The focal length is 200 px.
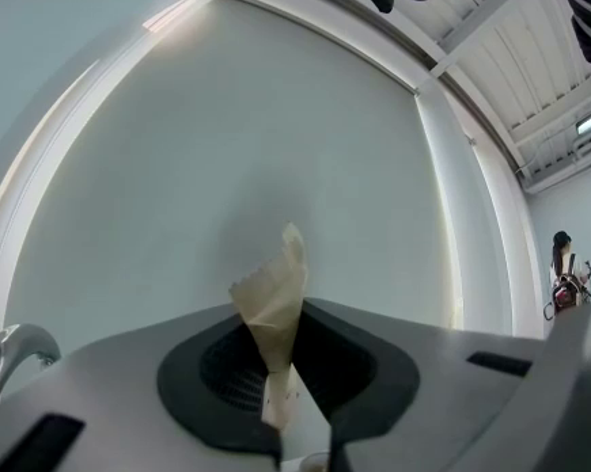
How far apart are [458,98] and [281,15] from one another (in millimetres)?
1683

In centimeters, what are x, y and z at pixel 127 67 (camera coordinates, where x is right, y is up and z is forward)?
(-48.1, 46.0, 35.0)

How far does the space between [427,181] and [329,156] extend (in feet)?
2.12

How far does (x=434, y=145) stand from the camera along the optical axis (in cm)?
114.1

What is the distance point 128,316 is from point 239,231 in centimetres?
27.8

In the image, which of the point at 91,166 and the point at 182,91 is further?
the point at 182,91

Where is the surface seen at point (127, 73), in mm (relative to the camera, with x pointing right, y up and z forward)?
(-482, 442, 360)

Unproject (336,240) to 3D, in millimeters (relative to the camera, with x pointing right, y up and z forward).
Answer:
(111, -14, 564)

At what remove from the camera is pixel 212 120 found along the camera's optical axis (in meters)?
0.47

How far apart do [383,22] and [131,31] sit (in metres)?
1.67

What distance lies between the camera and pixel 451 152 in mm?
1036

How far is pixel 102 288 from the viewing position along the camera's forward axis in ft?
0.95

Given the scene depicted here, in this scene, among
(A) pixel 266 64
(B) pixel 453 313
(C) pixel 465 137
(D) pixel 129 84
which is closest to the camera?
(D) pixel 129 84

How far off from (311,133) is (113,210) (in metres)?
0.60

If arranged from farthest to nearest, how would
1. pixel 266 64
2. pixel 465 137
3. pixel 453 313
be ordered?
pixel 465 137, pixel 453 313, pixel 266 64

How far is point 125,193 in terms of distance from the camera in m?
0.34

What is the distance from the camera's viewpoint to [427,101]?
1.20 meters

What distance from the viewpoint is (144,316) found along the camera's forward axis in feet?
1.05

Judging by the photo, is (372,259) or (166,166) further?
(372,259)

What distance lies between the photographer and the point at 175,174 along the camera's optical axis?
0.40 meters

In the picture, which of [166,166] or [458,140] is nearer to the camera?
[166,166]

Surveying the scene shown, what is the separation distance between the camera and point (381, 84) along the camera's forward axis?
1047mm

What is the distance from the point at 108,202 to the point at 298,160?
19.20 inches
